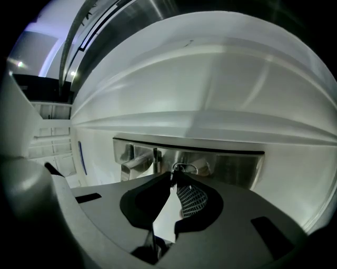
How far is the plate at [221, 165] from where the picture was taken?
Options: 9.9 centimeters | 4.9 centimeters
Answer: 9.9 centimeters
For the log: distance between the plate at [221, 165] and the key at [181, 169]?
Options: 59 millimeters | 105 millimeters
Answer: 59 millimeters
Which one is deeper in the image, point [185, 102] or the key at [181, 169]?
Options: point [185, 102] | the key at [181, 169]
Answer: the key at [181, 169]
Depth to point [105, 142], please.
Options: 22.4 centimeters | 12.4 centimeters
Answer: 22.4 centimeters
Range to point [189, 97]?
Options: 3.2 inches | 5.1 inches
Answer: 3.2 inches
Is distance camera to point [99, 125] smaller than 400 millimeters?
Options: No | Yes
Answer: Yes
